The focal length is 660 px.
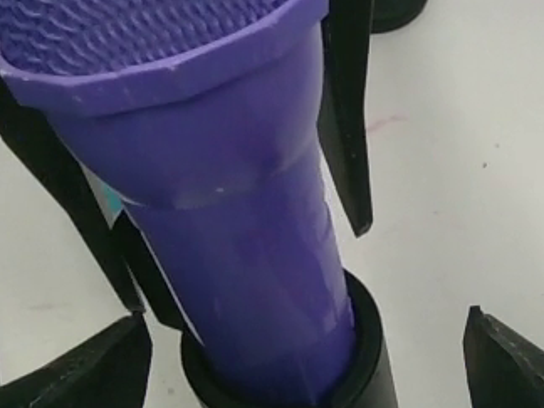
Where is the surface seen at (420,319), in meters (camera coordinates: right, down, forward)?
(0.112, 0.087, 0.486)

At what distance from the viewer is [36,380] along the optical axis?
0.108 m

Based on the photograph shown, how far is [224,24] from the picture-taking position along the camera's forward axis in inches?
3.83

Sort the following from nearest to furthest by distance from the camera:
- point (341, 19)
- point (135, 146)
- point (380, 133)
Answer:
point (135, 146), point (341, 19), point (380, 133)

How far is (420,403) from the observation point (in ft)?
1.497

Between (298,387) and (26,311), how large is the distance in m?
0.418

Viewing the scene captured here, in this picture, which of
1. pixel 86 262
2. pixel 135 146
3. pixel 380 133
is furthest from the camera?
pixel 380 133

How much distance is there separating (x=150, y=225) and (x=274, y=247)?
0.022 m

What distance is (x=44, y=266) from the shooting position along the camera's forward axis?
0.529 m

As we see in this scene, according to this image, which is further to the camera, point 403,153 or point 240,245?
point 403,153

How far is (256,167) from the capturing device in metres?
0.109

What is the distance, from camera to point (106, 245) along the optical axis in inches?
7.52

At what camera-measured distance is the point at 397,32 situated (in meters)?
0.616

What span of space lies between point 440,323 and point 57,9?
434 millimetres

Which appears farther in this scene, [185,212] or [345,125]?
[345,125]

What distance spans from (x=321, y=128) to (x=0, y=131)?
0.091 meters

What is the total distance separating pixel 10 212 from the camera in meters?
0.553

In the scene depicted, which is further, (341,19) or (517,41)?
(517,41)

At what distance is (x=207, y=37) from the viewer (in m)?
0.097

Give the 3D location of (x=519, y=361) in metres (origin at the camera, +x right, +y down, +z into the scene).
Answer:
(0.042, 0.026, 0.106)

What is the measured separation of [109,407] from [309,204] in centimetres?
5.3

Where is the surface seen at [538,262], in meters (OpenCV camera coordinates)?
(0.209, 0.046, 0.500)
